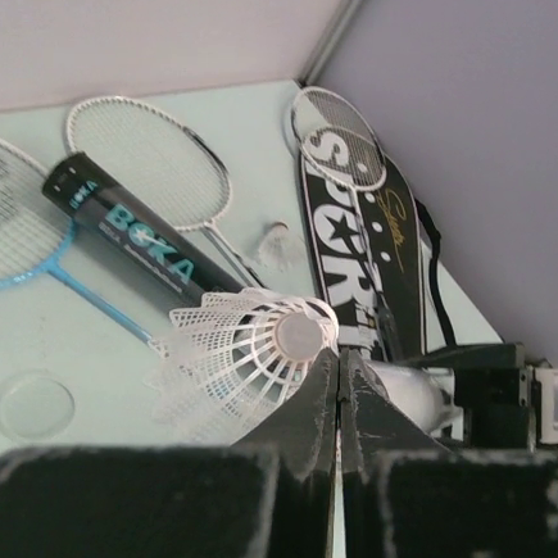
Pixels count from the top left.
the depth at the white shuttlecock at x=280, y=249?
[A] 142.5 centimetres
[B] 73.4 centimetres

B

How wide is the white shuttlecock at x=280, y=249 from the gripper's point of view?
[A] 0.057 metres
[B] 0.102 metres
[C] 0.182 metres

A

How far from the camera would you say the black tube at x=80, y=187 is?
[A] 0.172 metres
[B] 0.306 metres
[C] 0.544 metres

C

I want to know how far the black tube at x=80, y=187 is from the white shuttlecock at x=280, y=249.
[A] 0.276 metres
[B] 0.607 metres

A

